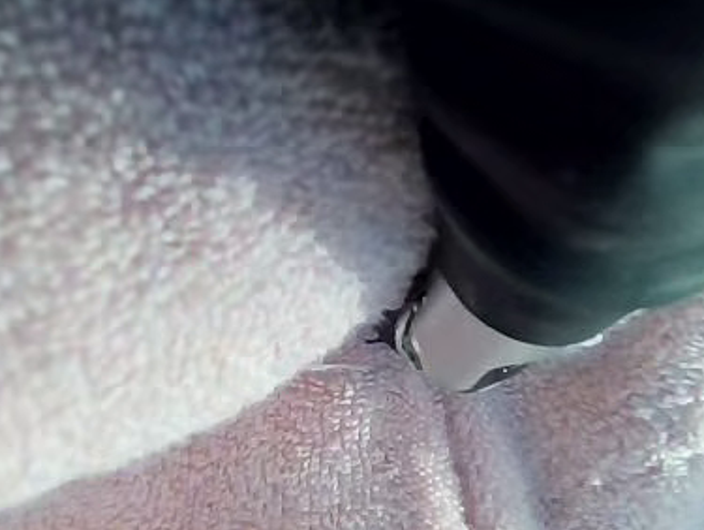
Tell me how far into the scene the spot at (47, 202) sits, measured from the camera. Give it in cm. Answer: 7.4 centimetres from the camera.
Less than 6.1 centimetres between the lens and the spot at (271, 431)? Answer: No.
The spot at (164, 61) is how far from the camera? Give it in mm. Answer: 74 millimetres from the camera.
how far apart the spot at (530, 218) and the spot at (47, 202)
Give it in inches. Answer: About 2.4 inches, straight-line.
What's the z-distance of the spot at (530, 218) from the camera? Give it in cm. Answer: Close to 6.4 centimetres.
